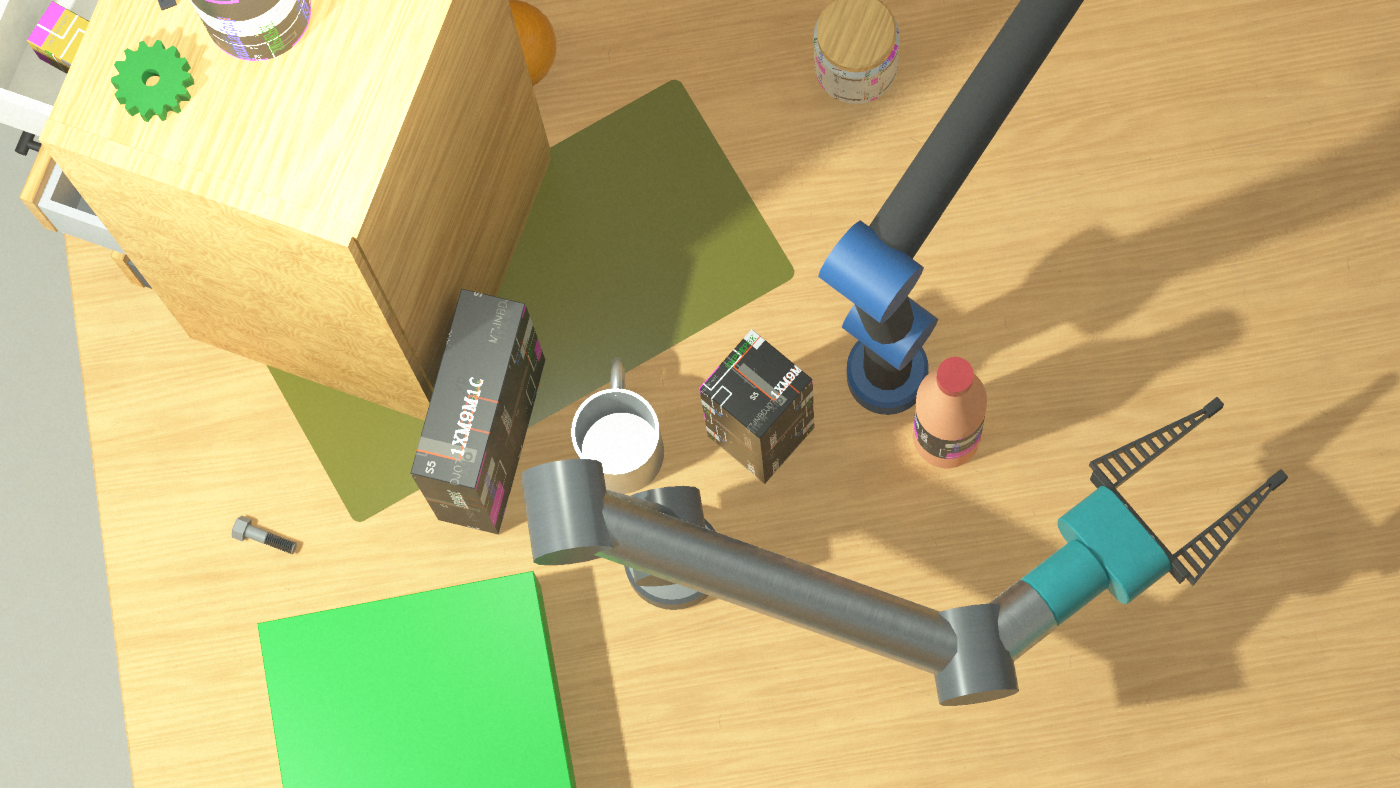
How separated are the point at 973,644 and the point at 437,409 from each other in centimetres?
48.5

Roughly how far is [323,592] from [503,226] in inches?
14.21

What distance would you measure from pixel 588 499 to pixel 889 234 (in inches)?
12.93

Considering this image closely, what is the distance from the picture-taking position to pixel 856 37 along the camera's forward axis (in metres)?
2.997

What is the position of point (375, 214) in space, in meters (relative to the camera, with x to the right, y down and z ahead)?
(-0.238, -0.132, 2.491)

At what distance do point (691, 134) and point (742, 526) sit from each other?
366mm

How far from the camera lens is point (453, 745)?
2.890 metres

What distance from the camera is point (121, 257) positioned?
9.723 ft

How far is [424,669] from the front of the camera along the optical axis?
2906 mm

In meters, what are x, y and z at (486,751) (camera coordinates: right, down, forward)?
(-0.181, 0.304, 2.888)

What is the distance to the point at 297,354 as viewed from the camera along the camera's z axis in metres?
2.947

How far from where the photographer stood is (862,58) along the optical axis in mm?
2993

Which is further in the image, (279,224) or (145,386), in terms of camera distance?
(145,386)

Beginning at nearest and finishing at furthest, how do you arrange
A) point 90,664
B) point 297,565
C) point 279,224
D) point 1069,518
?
point 279,224 < point 1069,518 < point 297,565 < point 90,664

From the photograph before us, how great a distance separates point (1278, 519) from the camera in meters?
2.984

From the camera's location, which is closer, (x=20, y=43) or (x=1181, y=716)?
(x=20, y=43)

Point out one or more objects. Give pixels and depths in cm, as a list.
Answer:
- jar [856, 50]: 299.5 cm
- gear [147, 68]: 247.8 cm

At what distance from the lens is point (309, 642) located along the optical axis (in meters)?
2.915
